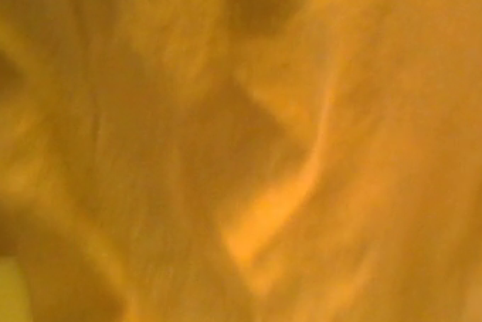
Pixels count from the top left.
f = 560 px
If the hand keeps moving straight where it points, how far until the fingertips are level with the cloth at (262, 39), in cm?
About 6.2 cm
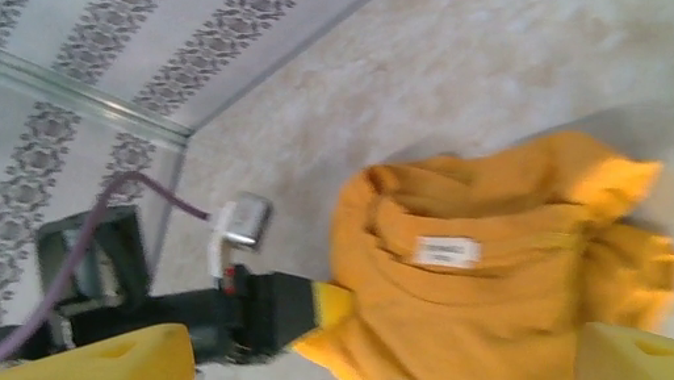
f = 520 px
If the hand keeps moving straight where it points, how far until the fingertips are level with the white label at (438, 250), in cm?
About 18.9 cm
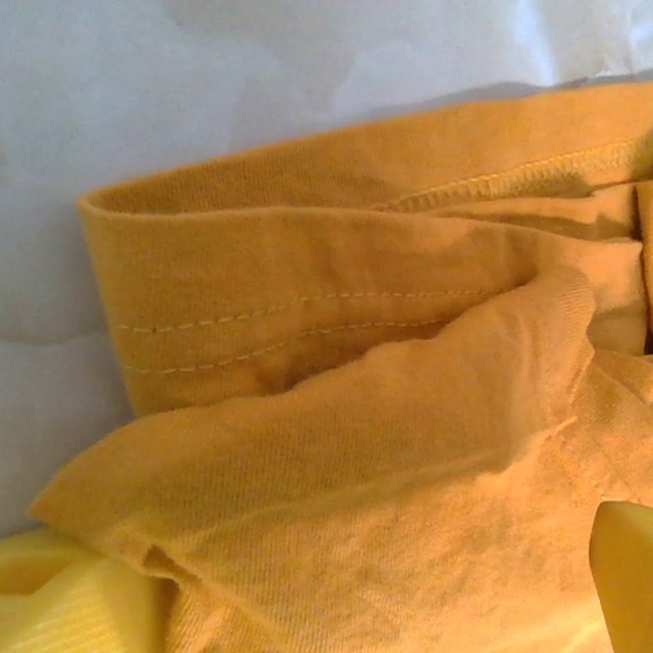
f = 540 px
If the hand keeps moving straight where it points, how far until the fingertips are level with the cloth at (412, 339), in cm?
About 2.1 cm
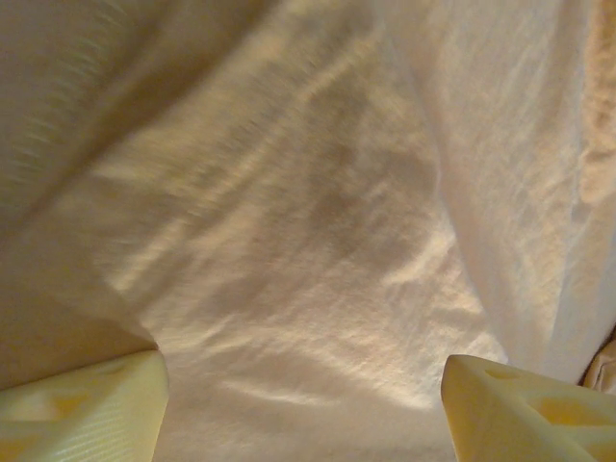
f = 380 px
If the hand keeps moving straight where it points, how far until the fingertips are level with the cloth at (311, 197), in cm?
About 3.4 cm
